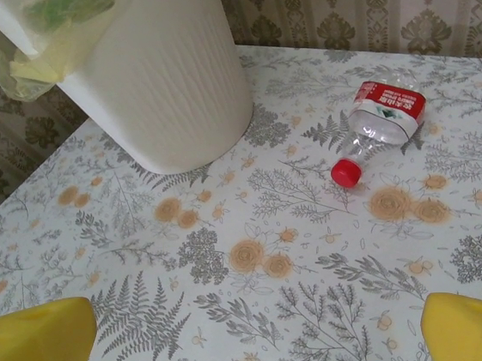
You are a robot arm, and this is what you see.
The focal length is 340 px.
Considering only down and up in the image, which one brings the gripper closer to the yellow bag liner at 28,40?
Up
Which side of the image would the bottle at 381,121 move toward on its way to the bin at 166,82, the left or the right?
Left
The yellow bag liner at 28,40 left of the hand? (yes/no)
Yes
